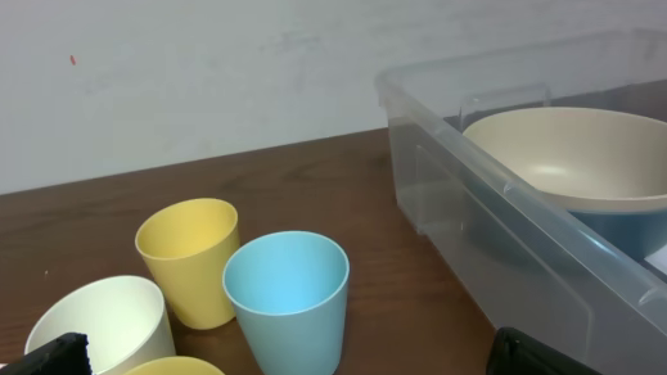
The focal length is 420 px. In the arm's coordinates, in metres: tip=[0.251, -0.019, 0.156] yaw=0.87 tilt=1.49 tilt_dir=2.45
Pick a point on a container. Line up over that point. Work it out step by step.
Container: pixel (471, 193)
Going straight down, the gripper lands: below the picture
Error right in the picture ≈ 0.113 m
Error up in the picture ≈ 0.162 m
Picture right, in the arm's axes = (cos(yaw), sin(yaw)) = (cos(0.87), sin(0.87)) = (0.645, 0.764)
Picture up, in the arm's axes = (-sin(yaw), cos(yaw)) = (-0.764, 0.645)
Move = error right × picture right + error up × picture up = 0.113 × (0.645, 0.764) + 0.162 × (-0.764, 0.645) = (-0.051, 0.191) m
New position = tip + move = (0.251, -0.019) + (-0.051, 0.191) = (0.200, 0.172) m
Length of the move = √((-0.051)² + 0.191²) = 0.198 m
Lined up before moving (within 0.02 m)? 0.198 ≥ 0.02, so no
